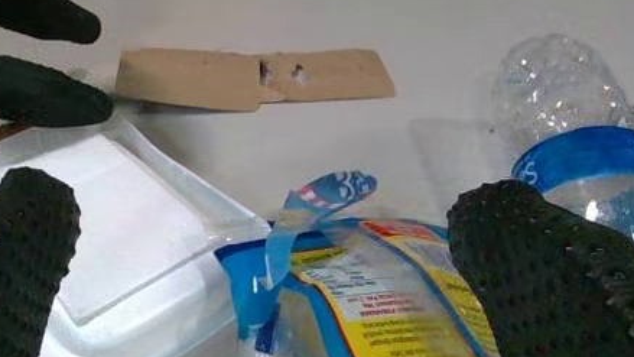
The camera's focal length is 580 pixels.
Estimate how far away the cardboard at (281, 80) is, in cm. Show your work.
Real size ≈ 15.4 cm
Edges: (117, 80), (390, 80)
Size in pixels = 390 - 117 = 273 px
Depth = focal length × real size / size in pixels = 580 × 15.4 / 273 = 32.7 cm
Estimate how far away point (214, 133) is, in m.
0.30
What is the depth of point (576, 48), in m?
0.24
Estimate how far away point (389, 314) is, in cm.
15.0
